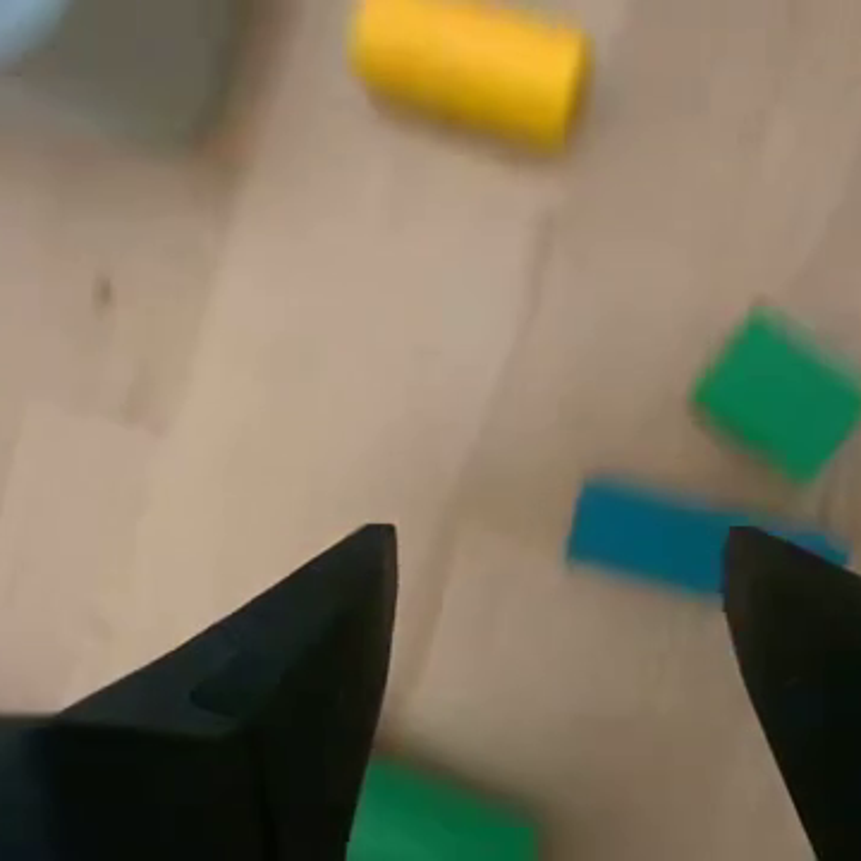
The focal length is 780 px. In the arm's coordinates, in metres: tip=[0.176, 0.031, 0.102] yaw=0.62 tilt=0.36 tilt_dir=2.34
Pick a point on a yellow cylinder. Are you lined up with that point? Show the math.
Yellow cylinder: at (484, 63)
Spot straight below the gripper: (546, 508)
Offset right in the picture ≈ -0.016 m
Offset up in the picture ≈ 0.116 m
Picture right, in the arm's axes = (cos(yaw), sin(yaw)) = (cos(0.62), sin(0.62)) = (0.814, 0.581)
Picture up, in the arm's axes = (-sin(yaw), cos(yaw)) = (-0.581, 0.814)
Move = offset right * picture right + offset up * picture up = -0.016 * (0.814, 0.581) + 0.116 * (-0.581, 0.814) = (-0.080, 0.085) m
Target = tip + move = (0.176, 0.031) + (-0.080, 0.085) = (0.096, 0.116) m
Length of the move = sqrt((-0.080)^2 + 0.085^2) = 0.117 m
Lined up (within 0.02 m)? 0.117 >= 0.02, so no
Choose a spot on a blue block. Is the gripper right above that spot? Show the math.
Blue block: at (649, 534)
Spot straight below the gripper: (546, 508)
Offset right in the picture ≈ 0.027 m
Offset up in the picture ≈ -0.006 m
Picture right, in the arm's axes = (cos(yaw), sin(yaw)) = (cos(0.62), sin(0.62)) = (0.814, 0.581)
Picture up, in the arm's axes = (-sin(yaw), cos(yaw)) = (-0.581, 0.814)
Move = offset right * picture right + offset up * picture up = 0.027 * (0.814, 0.581) + (-0.006) * (-0.581, 0.814) = (0.025, 0.011) m
Target = tip + move = (0.176, 0.031) + (0.025, 0.011) = (0.201, 0.042) m
Length of the move = sqrt(0.025^2 + 0.011^2) = 0.027 m
Lined up (within 0.02 m)? 0.027 >= 0.02, so no
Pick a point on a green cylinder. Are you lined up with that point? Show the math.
Green cylinder: at (424, 821)
Spot straight below the gripper: (546, 508)
Offset right in the picture ≈ -0.034 m
Offset up in the picture ≈ -0.085 m
Picture right, in the arm's axes = (cos(yaw), sin(yaw)) = (cos(0.62), sin(0.62)) = (0.814, 0.581)
Picture up, in the arm's axes = (-sin(yaw), cos(yaw)) = (-0.581, 0.814)
Move = offset right * picture right + offset up * picture up = -0.034 * (0.814, 0.581) + (-0.085) * (-0.581, 0.814) = (0.022, -0.089) m
Target = tip + move = (0.176, 0.031) + (0.022, -0.089) = (0.198, -0.058) m
Length of the move = sqrt(0.022^2 + (-0.089)^2) = 0.092 m
Lined up (within 0.02 m)? 0.092 >= 0.02, so no
